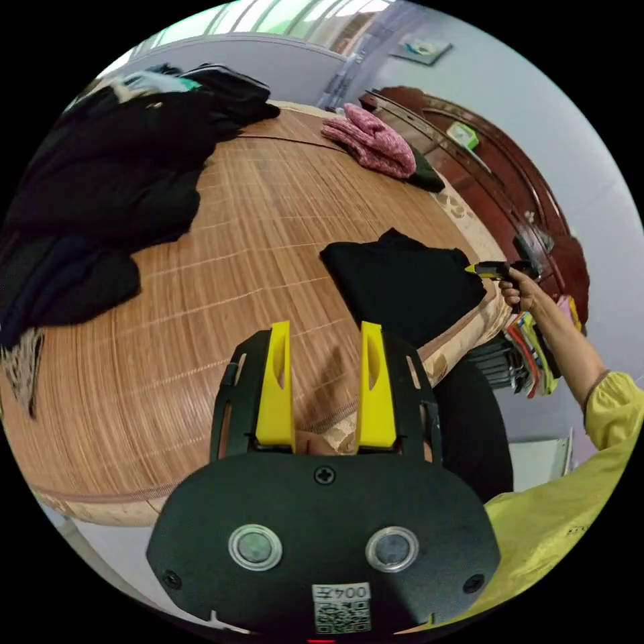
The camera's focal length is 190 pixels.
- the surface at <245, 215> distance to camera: 28.5cm
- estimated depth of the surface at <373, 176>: 55.8cm
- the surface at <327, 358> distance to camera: 25.3cm
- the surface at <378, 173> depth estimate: 59.4cm
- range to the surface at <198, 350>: 19.5cm
